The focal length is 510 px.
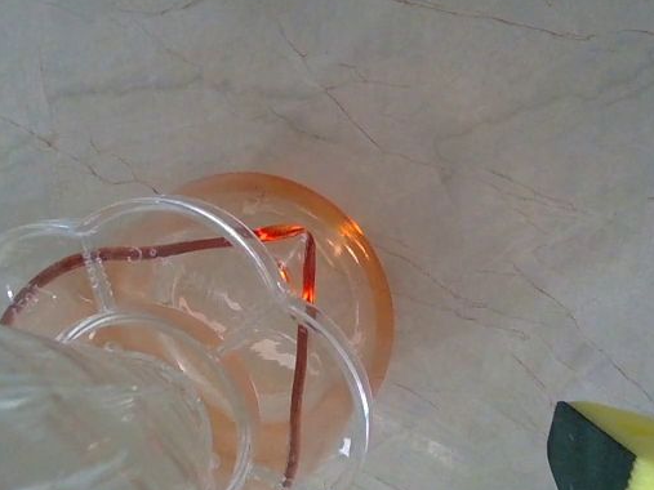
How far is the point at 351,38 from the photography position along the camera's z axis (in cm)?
17.6

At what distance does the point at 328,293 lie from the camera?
0.616 feet

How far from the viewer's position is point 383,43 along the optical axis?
17.4 cm

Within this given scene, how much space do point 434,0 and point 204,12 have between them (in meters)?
0.08

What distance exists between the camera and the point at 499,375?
0.600ft

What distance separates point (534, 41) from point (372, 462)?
16.2 cm

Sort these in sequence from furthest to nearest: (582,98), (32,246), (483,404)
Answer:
1. (32,246)
2. (483,404)
3. (582,98)

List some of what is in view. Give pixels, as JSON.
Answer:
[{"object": "dripper", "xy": [160, 352]}]

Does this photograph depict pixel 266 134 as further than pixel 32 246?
No

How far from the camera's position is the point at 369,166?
181mm

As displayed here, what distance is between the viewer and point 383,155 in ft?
0.59

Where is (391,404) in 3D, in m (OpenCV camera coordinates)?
(0.024, 0.060, 0.191)

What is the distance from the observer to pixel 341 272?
0.19 meters

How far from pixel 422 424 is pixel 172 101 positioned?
6.07 inches

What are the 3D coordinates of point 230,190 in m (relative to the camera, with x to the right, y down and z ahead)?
(-0.036, -0.021, 0.190)

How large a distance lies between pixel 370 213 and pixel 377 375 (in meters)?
0.06

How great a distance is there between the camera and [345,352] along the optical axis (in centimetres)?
19.0

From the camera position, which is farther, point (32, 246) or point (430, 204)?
point (32, 246)
